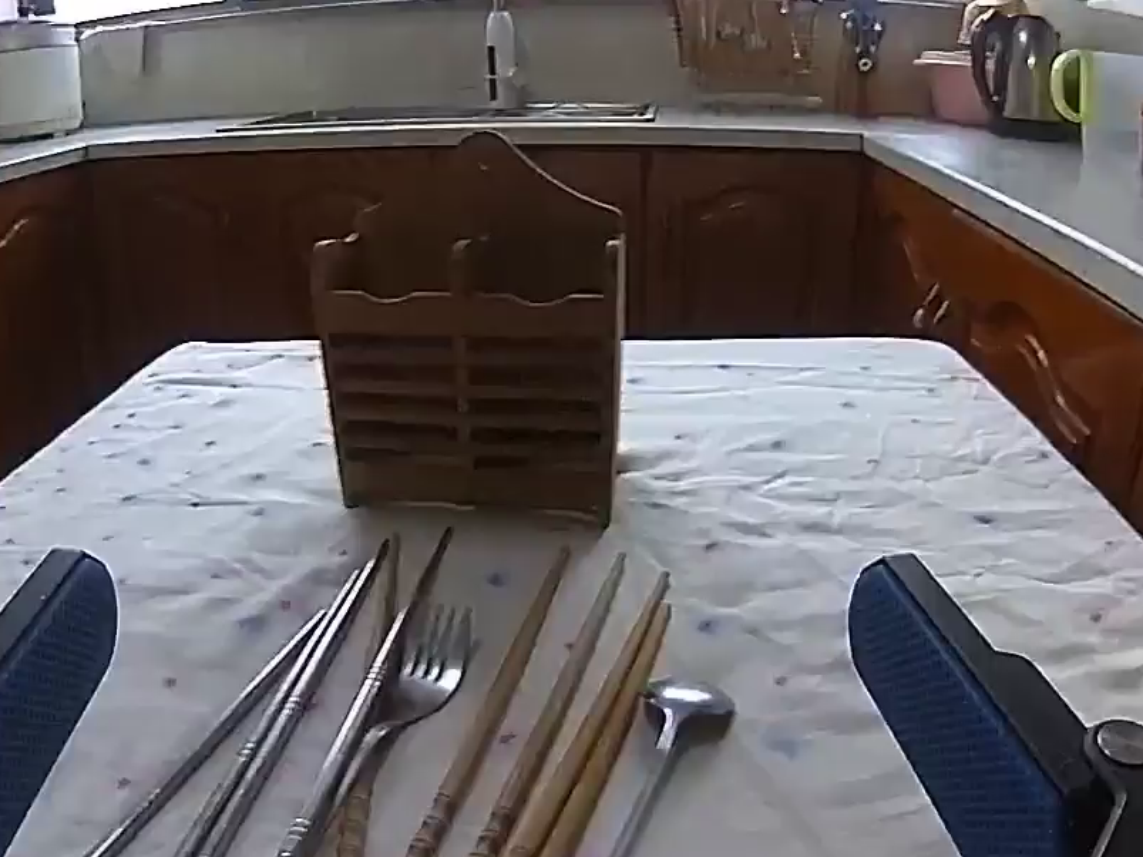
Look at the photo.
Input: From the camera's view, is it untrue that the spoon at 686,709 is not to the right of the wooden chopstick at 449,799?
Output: yes
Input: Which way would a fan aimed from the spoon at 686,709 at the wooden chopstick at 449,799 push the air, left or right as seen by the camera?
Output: left
